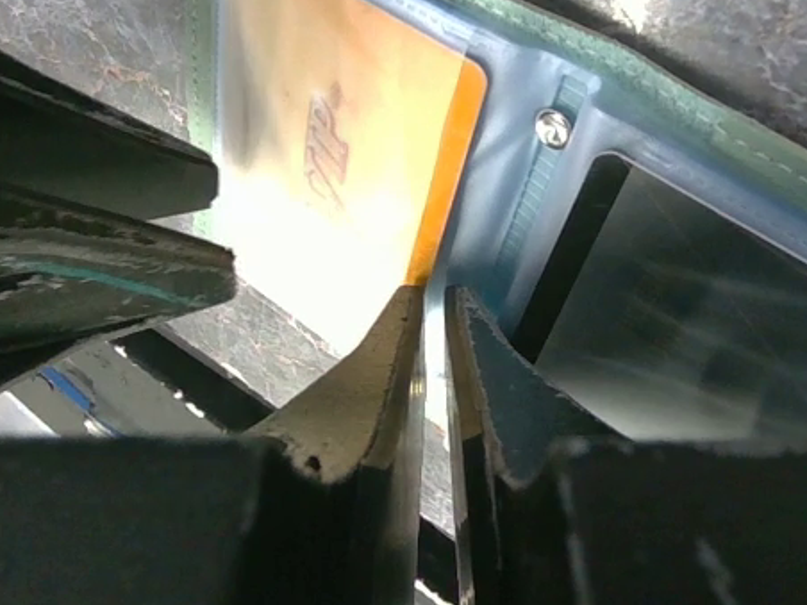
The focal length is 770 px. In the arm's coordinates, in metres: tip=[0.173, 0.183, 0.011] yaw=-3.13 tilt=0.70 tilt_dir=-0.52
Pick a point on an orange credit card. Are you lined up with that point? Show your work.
Orange credit card: pixel (349, 93)
Going straight down, the gripper lands at: (458, 282)
Offset right in the picture ≈ -0.019 m
Offset up in the picture ≈ 0.039 m
Picture right, in the arm's axes = (cos(yaw), sin(yaw)) = (cos(-3.13), sin(-3.13)) = (-1.000, -0.012)
Picture up, in the arm's axes = (-sin(yaw), cos(yaw)) = (0.012, -1.000)
Move = offset right * picture right + offset up * picture up = -0.019 * (-1.000, -0.012) + 0.039 * (0.012, -1.000) = (0.019, -0.039) m
Target = tip + move = (0.173, 0.183) + (0.019, -0.039) = (0.192, 0.144) m
Distance to move = sqrt(0.019^2 + (-0.039)^2) = 0.043 m
Lined up (within 0.02 m)? 0.043 >= 0.02, so no
